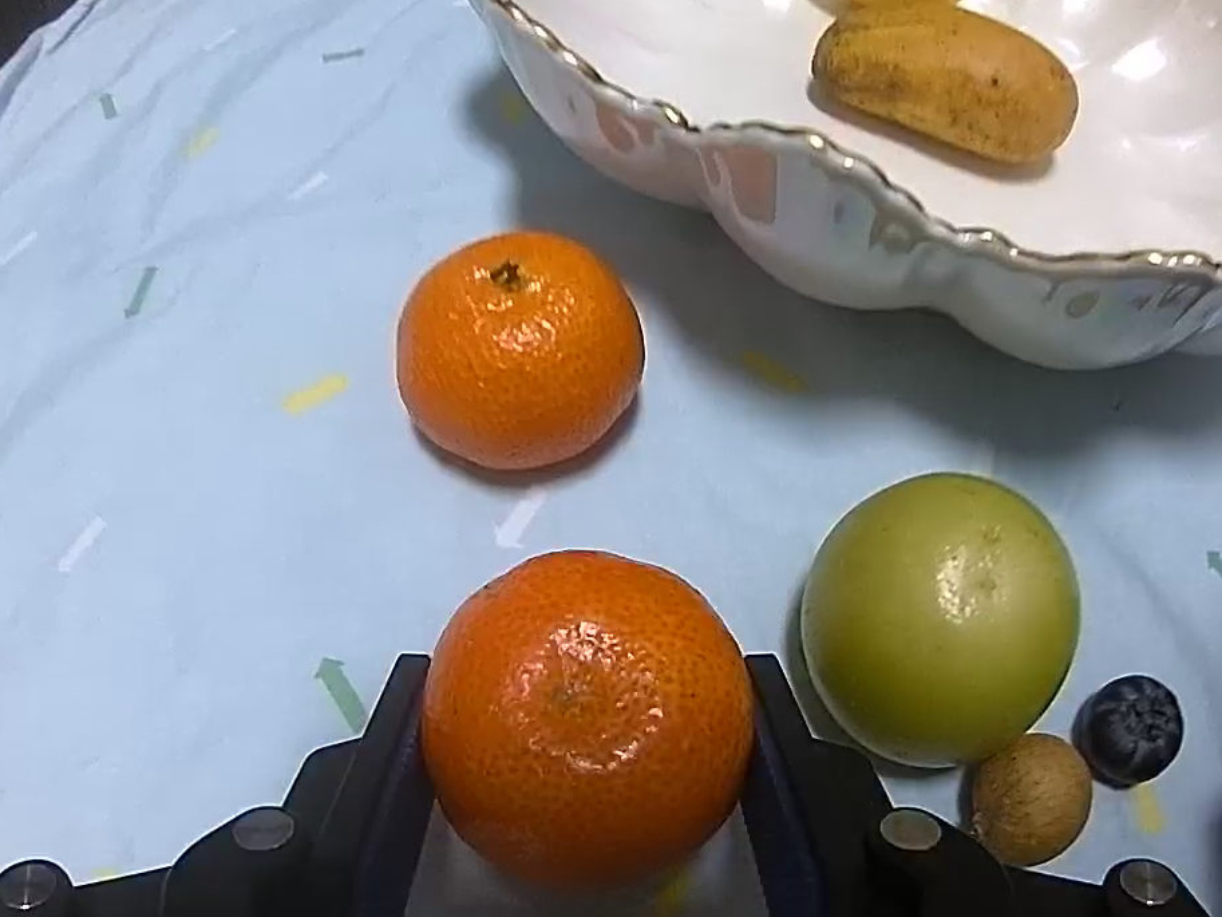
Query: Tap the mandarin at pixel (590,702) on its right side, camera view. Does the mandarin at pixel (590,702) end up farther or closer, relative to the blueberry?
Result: Farther.
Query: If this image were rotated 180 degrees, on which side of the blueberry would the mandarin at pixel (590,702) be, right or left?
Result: Right.
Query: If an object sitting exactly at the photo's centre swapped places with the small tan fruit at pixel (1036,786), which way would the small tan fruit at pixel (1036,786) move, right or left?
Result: Left.
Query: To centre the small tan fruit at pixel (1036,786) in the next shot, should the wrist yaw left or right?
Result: Right.
